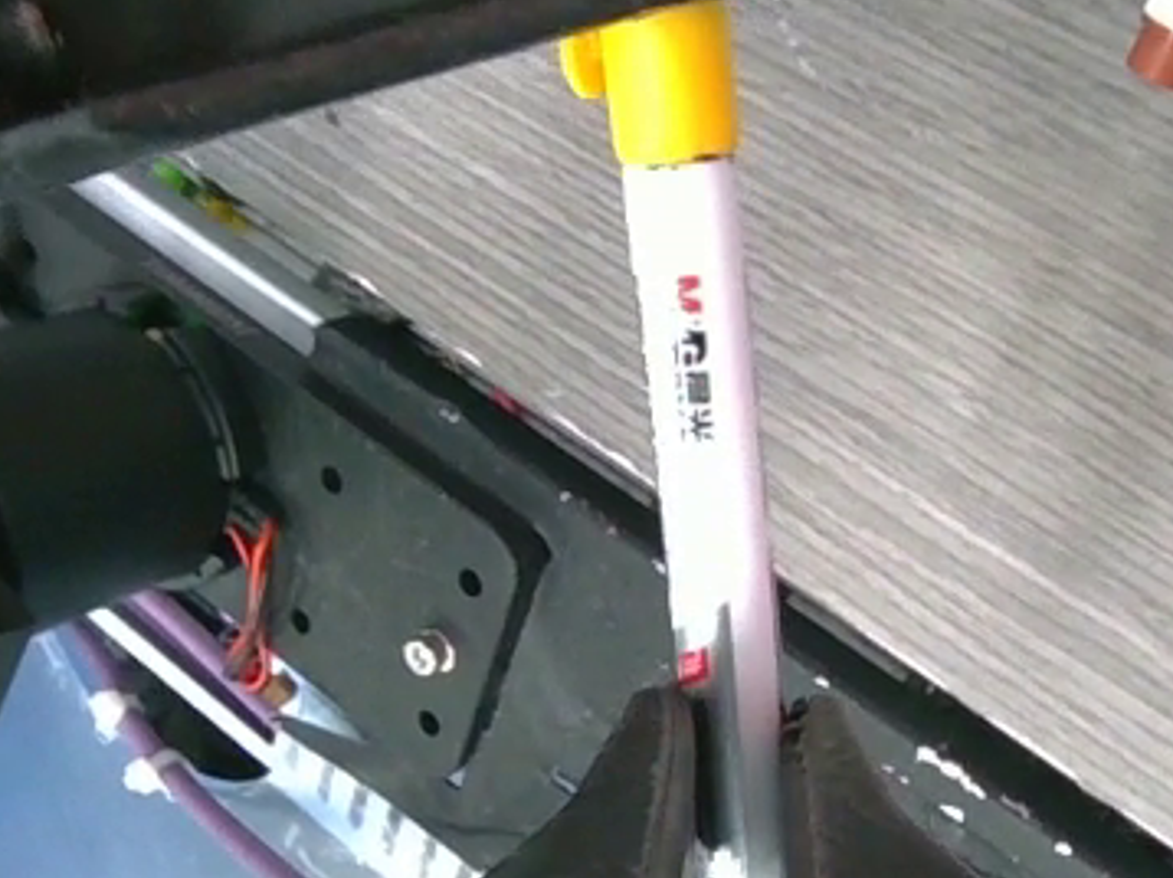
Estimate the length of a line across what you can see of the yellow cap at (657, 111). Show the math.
True size ≈ 1.1 cm
Endpoints: (640, 19), (667, 163)
Size in the image = sqrt((667 - 640)^2 + (163 - 19)^2) = 147 px
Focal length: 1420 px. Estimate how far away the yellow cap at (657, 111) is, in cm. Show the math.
Depth = focal length * true size / size in the image = 1420 * 1.1 / 147 = 10.6 cm
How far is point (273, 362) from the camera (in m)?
0.299
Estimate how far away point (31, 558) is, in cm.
26.8
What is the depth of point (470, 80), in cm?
25.8
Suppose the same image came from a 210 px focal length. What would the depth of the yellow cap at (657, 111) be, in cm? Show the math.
Depth = focal length * true size / size in the image = 210 * 1.1 / 147 = 1.6 cm
